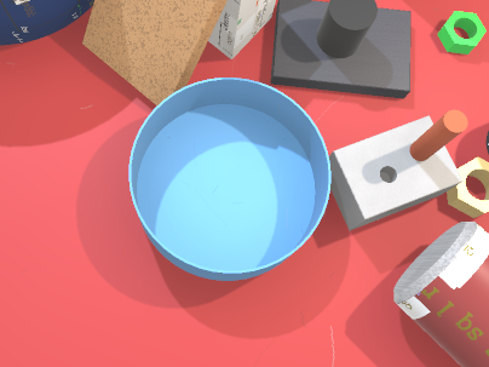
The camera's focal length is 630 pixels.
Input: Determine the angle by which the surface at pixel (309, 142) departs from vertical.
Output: About 0 degrees.
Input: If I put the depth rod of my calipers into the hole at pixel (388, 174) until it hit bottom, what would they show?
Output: About 1.3 cm.
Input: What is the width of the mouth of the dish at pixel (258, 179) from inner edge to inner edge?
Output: About 11.7 cm.
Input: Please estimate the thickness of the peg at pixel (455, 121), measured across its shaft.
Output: About 1.3 cm.
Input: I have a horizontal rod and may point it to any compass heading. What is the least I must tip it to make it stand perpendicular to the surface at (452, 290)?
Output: About 62 degrees.
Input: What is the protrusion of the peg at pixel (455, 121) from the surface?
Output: About 5.4 cm.
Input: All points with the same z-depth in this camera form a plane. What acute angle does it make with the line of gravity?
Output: About 75 degrees.
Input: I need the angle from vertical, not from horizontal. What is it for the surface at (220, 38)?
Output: About 0 degrees.
